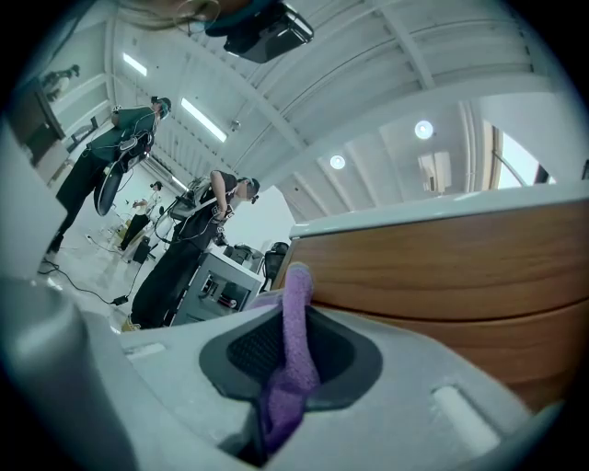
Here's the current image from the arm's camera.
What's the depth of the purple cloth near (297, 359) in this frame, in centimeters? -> Roughly 7.5 cm
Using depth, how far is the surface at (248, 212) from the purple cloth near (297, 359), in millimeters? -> Roughly 3503 mm
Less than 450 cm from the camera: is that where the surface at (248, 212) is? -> Yep
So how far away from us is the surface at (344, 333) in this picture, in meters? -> Roughly 0.065 m
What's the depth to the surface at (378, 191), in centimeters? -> Roughly 528.5 cm
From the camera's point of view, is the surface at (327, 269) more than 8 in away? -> Nope
